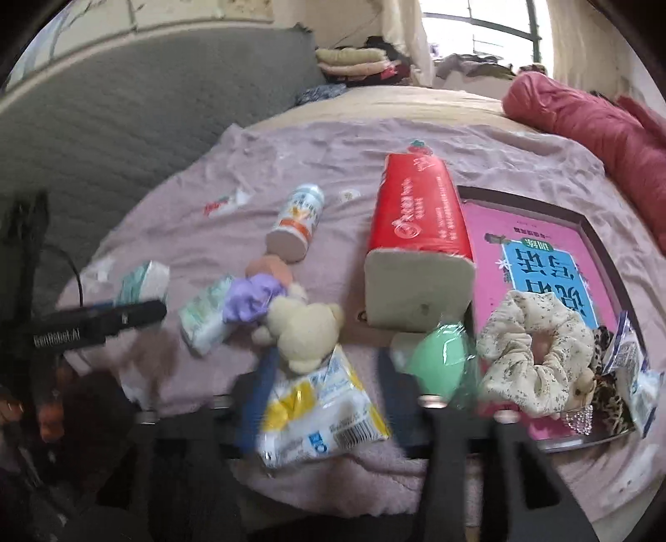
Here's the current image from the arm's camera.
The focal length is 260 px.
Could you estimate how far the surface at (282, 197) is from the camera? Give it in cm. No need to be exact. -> Approximately 39 cm
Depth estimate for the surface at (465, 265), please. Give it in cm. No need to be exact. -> Approximately 14 cm
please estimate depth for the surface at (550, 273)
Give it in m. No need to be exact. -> Approximately 0.21 m
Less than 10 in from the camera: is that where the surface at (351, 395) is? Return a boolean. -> True
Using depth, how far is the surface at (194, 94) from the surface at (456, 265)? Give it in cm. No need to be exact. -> Approximately 98 cm
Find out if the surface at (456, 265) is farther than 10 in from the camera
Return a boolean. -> False
